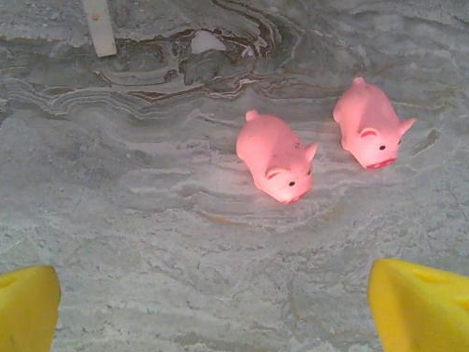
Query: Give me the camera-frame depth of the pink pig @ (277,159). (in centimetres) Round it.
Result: 18cm
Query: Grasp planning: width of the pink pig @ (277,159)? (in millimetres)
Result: 43mm
